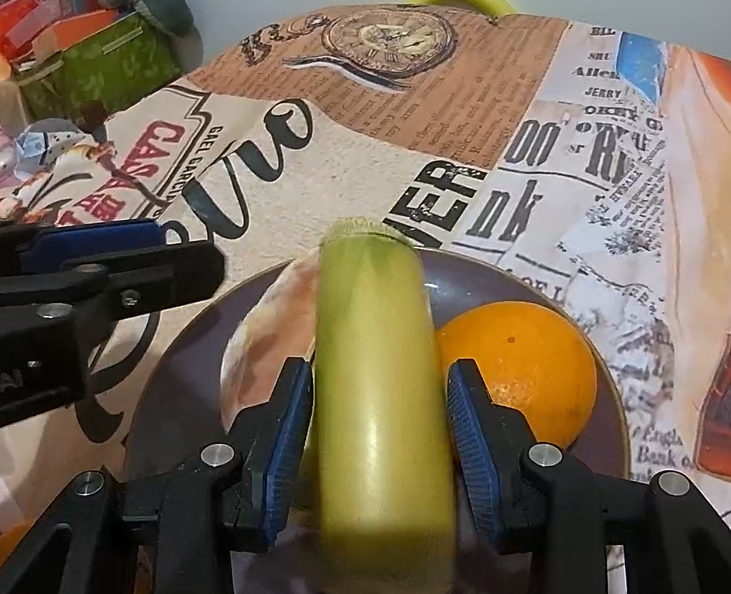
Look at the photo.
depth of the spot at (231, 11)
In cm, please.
113.6 centimetres
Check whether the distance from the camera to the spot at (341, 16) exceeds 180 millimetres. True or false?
true
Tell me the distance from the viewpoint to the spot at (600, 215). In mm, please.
225 millimetres
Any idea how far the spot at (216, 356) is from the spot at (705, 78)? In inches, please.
17.1 inches
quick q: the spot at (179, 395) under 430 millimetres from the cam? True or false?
true
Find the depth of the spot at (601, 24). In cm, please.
84.3 centimetres
